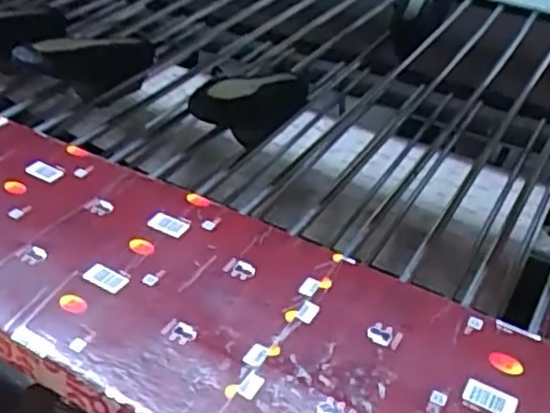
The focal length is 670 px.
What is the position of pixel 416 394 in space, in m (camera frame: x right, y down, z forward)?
(0.112, 0.148, 0.532)

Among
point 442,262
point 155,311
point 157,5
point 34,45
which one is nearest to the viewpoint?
point 155,311

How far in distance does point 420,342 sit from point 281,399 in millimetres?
137

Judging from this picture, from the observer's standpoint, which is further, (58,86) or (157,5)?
(157,5)

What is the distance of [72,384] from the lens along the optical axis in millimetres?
533

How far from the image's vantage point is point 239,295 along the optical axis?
60.7 cm

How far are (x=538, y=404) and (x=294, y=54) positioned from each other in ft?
4.28

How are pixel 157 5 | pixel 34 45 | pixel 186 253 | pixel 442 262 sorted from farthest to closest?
pixel 157 5
pixel 442 262
pixel 34 45
pixel 186 253

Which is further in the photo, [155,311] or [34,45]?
[34,45]

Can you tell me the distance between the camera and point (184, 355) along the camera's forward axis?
550 mm

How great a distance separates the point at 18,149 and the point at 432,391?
0.55m

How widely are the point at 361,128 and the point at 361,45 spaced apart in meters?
0.26

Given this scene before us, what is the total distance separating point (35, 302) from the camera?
595 mm

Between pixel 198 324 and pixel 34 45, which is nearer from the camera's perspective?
pixel 198 324

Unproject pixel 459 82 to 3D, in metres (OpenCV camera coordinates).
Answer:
(0.410, -0.275, 1.505)

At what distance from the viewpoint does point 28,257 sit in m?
0.63

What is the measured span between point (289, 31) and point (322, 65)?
14.4cm

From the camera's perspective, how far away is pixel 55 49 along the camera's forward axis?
911 millimetres

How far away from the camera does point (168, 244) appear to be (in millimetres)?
659

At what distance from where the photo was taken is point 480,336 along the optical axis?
584 mm

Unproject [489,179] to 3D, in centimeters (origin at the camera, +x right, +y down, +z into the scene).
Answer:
(47.3, -5.9, 149.7)

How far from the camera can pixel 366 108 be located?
1615 mm

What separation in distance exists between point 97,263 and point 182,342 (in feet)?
0.41
